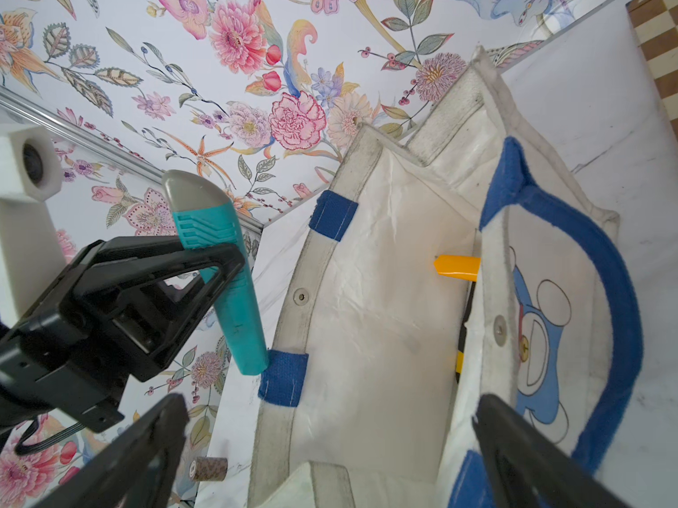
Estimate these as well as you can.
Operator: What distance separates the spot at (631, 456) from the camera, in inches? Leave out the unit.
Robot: 9.8
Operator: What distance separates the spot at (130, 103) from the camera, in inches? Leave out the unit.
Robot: 26.8
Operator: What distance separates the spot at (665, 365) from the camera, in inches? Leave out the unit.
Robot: 9.9
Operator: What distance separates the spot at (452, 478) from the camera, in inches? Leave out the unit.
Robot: 6.2
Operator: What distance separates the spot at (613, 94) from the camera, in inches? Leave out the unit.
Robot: 13.8
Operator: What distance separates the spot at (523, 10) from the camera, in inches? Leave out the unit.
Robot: 17.7
